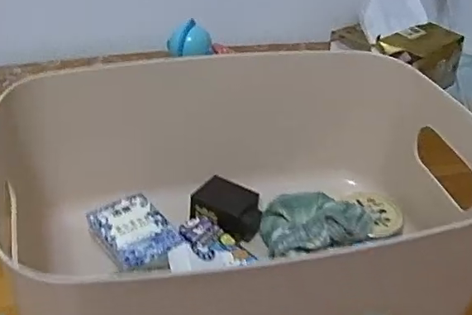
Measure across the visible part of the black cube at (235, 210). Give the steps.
True size ≈ 5.1 cm
Edges: (196, 189), (260, 224)
Apparent size = sqrt((260 - 196)^2 + (224 - 189)^2) = 73 px
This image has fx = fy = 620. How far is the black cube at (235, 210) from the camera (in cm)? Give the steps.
Distance = focal length * true size / apparent size = 620 * 5.1 / 73 = 43.3 cm
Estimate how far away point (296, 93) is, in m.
0.453
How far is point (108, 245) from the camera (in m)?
0.419
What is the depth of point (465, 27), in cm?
78.7
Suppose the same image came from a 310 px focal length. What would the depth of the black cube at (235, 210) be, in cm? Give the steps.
Distance = focal length * true size / apparent size = 310 * 5.1 / 73 = 21.7 cm
